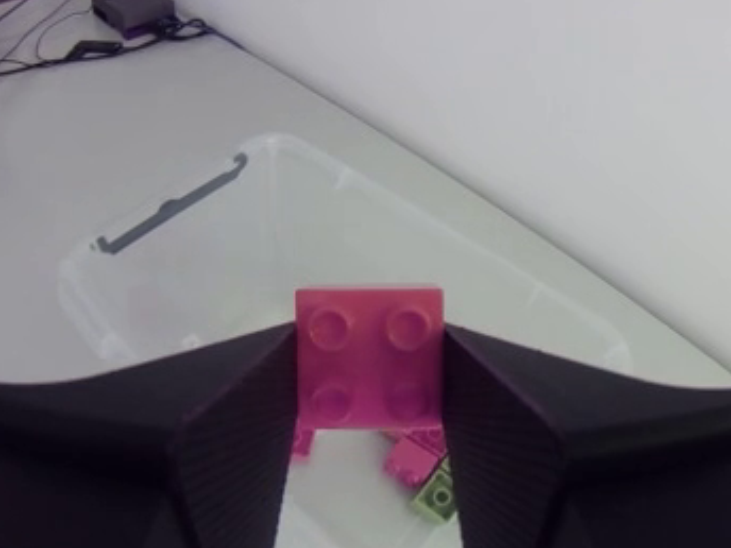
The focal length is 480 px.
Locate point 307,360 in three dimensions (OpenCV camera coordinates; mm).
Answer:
(-12, 18, 101)

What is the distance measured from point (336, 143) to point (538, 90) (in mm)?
275

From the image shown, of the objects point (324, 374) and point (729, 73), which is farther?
point (729, 73)

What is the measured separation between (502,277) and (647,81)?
272 mm

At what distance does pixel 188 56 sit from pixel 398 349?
0.824 m

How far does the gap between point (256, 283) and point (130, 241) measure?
0.139 m

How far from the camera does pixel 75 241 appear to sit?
46.4cm

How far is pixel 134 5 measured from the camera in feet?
2.541

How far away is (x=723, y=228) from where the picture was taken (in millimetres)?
388

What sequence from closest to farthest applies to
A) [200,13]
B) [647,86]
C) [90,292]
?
[90,292] < [647,86] < [200,13]

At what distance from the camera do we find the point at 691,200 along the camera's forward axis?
402 mm

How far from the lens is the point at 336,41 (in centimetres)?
62.5

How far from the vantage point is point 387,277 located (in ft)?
1.097

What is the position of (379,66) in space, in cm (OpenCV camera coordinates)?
(1.8, -27.4, 60.0)

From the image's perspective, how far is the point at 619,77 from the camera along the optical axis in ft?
1.278

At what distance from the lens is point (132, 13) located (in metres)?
0.751

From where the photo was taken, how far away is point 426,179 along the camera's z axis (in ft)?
1.944

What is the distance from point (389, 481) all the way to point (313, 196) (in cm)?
22.4

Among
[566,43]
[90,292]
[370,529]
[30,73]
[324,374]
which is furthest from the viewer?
[30,73]

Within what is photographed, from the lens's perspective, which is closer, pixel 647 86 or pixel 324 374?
pixel 324 374

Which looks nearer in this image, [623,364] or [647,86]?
[623,364]

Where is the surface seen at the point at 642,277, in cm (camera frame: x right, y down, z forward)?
(31.6, 1.3, 49.0)
